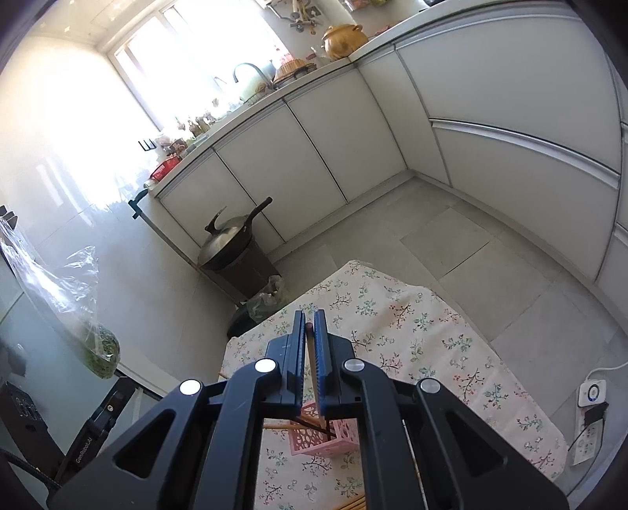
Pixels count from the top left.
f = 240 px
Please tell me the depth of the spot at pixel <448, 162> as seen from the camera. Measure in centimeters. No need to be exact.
81 centimeters
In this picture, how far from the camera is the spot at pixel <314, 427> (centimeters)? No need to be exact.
29 centimeters
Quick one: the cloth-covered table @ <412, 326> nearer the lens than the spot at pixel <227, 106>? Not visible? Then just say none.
yep
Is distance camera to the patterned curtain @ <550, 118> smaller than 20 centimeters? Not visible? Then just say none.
none
